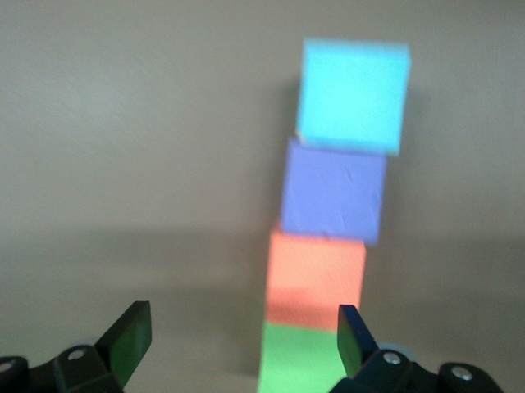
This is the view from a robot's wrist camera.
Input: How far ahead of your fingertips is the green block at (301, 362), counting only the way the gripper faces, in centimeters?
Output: The green block at (301, 362): 4.5 centimetres.
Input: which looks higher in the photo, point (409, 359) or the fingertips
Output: The fingertips are higher in the photo.
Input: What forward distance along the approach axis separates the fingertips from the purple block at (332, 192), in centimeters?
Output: 5.0 centimetres from the fingertips.
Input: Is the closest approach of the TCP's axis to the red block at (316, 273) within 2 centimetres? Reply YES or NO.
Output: NO
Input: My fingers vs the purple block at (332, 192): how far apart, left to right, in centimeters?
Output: Best guess: 5.5 centimetres right.
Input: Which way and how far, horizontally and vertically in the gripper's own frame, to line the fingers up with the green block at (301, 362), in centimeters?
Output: The gripper should go 3.5 centimetres right and 5.2 centimetres down.
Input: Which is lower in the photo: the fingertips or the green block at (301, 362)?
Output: In the photo, the green block at (301, 362) appears lower than the fingertips.
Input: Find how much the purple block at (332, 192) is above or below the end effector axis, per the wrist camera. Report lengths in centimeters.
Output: Shift 6.3 centimetres up to line up.
